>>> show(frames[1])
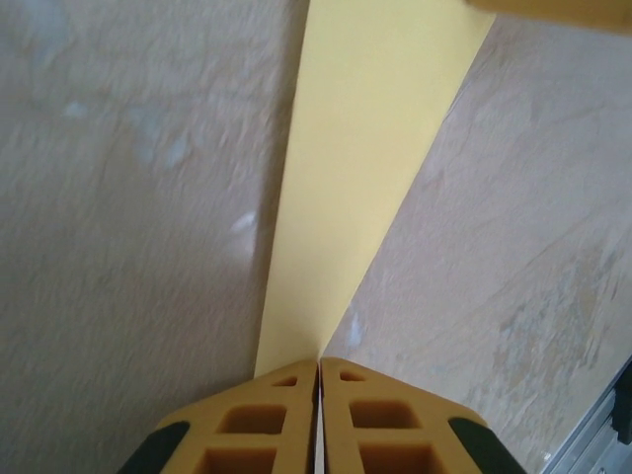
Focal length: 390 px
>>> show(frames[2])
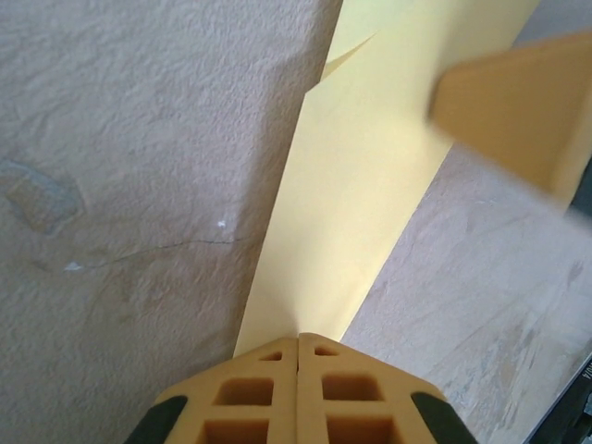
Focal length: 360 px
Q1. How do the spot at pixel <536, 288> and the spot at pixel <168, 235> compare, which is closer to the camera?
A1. spot at pixel <168, 235>

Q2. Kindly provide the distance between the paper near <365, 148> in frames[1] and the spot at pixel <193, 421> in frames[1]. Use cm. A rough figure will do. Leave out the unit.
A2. 6

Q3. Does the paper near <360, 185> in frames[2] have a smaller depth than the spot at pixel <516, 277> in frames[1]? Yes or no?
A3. Yes.

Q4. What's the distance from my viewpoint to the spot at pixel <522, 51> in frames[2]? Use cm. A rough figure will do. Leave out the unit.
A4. 8

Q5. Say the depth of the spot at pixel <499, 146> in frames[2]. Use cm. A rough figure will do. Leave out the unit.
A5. 8

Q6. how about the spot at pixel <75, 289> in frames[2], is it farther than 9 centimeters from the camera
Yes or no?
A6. No.

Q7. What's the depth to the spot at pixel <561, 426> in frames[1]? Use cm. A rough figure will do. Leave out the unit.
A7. 22

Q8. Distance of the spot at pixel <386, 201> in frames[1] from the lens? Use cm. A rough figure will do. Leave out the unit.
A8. 9

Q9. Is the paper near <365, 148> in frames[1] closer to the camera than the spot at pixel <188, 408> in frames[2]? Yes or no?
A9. No.

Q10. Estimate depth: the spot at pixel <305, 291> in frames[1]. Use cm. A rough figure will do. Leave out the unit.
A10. 8

